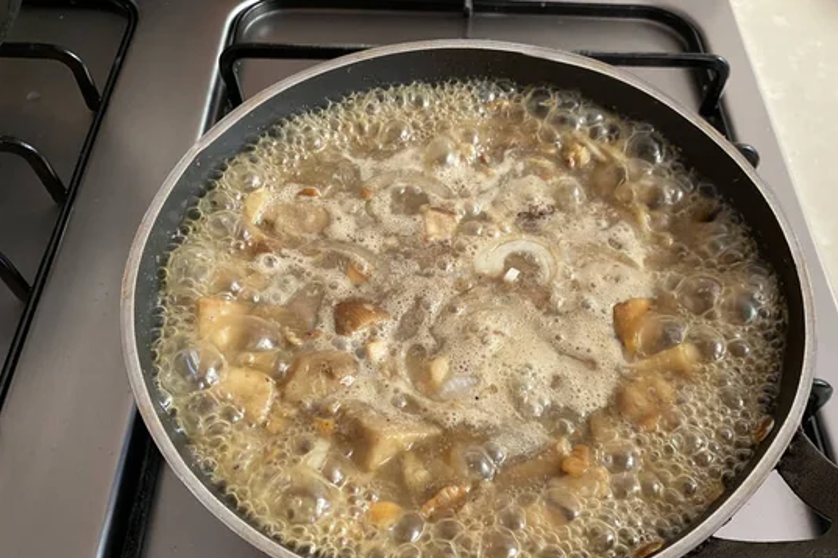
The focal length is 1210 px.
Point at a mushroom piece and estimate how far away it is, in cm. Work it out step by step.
Pixel: (384, 435)
Endpoints: (348, 432), (439, 432)
Apparent size = 439 - 348 = 91 px
True size: about 3.9 cm
Distance from the camera = focal length * true size / apparent size = 1210 * 3.9 / 91 = 51.9 cm
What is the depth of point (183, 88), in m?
0.654
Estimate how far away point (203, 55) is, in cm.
66.6
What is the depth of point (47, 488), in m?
0.534
